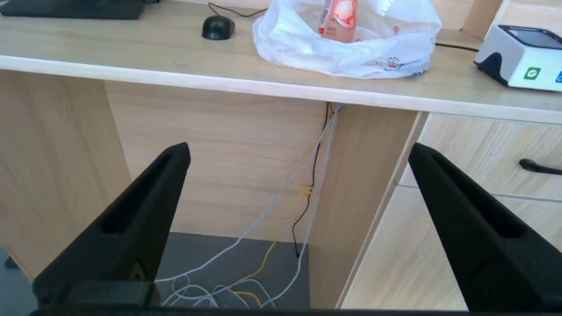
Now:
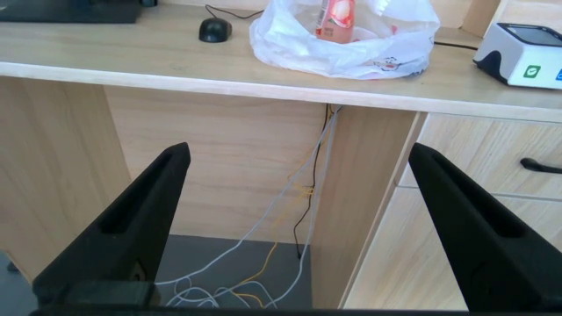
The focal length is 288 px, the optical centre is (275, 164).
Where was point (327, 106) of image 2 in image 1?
[327, 105]
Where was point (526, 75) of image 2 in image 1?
[526, 76]
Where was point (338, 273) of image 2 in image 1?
[337, 271]
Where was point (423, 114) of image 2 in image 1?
[425, 114]
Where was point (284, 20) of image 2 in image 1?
[289, 18]
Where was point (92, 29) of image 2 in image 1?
[95, 25]
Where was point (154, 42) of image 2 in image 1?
[158, 39]
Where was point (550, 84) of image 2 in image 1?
[549, 86]
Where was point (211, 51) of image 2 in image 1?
[214, 48]
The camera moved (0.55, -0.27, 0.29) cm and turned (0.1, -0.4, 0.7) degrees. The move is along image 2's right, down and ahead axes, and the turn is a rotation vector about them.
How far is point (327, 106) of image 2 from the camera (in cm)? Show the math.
Match in image 1: (327, 105)
Lens distortion: small
Corrected for the turn = (327, 105) rotated by (-0.1, 0.4, -0.7) degrees = (328, 105)
Parallax in x = 328 - 327 = 1 px, too small to triangulate
Depth by eye ≈ 86.2 cm
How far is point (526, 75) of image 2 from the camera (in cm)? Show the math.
Match in image 1: (526, 76)
Lens distortion: too large to triangulate
Depth by eye ≈ 41.0 cm
